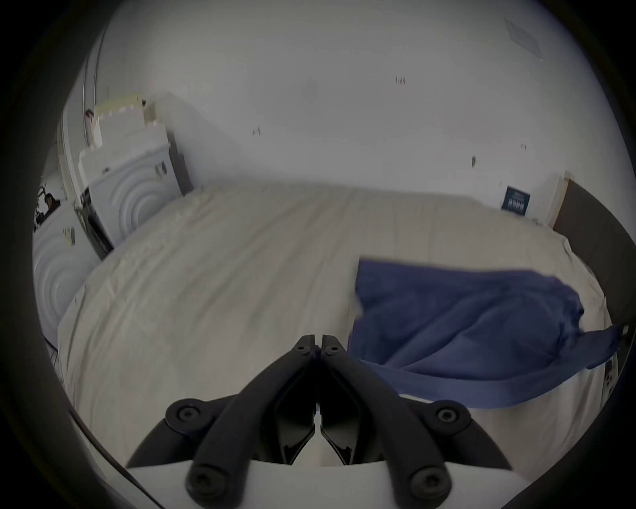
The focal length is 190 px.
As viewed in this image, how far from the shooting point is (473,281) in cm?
27.3

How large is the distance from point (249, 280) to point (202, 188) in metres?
0.822

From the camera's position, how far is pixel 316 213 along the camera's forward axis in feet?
1.711

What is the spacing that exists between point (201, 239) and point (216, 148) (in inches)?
28.11

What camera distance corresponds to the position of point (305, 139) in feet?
2.330

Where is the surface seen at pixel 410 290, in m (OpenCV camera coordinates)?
(0.148, 0.057, 0.277)

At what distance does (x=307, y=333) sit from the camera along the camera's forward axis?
0.242 m

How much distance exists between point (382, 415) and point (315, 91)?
0.881 m

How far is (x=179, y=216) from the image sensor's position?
605 millimetres

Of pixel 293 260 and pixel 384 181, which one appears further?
pixel 384 181

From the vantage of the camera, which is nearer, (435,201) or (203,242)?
(203,242)

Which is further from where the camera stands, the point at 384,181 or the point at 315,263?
the point at 384,181

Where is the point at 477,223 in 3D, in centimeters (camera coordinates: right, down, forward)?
(51.0, -10.2, 45.5)

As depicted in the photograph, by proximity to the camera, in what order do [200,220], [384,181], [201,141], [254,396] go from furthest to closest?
[201,141] → [384,181] → [200,220] → [254,396]

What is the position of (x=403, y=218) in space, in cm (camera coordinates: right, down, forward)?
(23.7, -10.3, 48.3)

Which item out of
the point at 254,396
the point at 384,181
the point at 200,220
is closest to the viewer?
the point at 254,396

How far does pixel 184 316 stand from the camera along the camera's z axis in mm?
262

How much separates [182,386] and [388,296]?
334 millimetres

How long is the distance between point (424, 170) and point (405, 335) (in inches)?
27.51

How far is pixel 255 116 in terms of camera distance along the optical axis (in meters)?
0.688

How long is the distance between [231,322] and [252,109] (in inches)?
35.37

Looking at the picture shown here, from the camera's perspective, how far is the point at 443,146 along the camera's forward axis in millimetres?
556

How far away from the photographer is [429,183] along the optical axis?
26.29 inches
